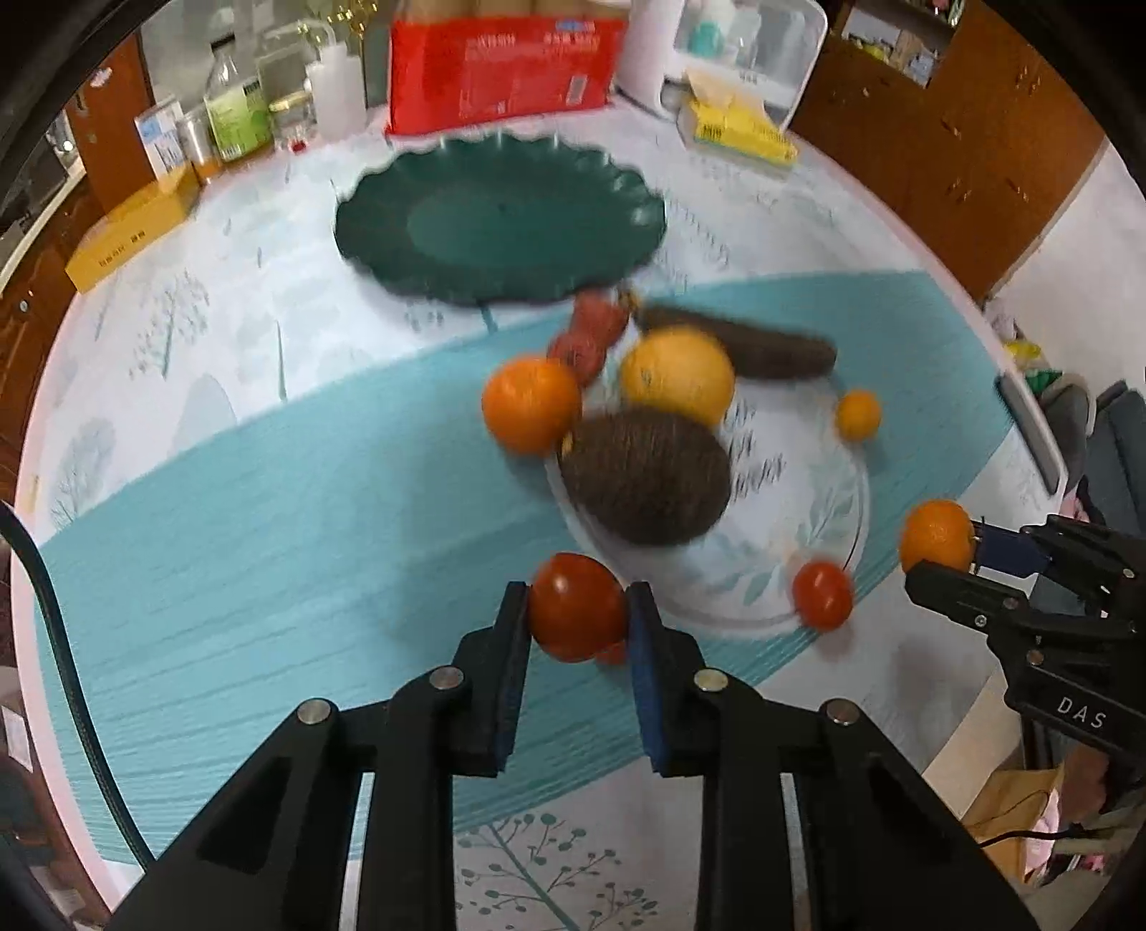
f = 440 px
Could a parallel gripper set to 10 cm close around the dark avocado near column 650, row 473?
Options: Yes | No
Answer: Yes
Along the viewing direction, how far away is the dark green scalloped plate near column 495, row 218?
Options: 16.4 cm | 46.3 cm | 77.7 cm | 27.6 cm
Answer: 27.6 cm
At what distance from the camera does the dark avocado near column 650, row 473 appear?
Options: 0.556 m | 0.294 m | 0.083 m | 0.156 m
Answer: 0.156 m
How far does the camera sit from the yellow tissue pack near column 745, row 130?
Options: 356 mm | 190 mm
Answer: 356 mm
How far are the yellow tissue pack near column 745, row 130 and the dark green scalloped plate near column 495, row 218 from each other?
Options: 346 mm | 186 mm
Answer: 346 mm
